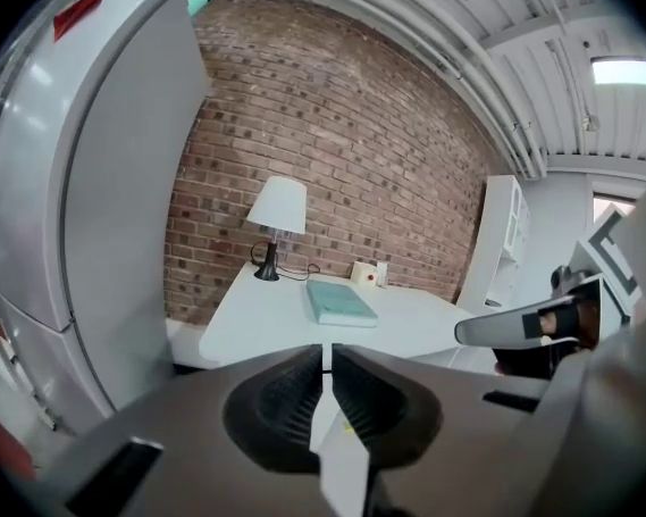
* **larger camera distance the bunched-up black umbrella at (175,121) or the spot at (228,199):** no bunched-up black umbrella in this image
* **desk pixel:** (249,326)
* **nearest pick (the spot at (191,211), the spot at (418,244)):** the spot at (191,211)
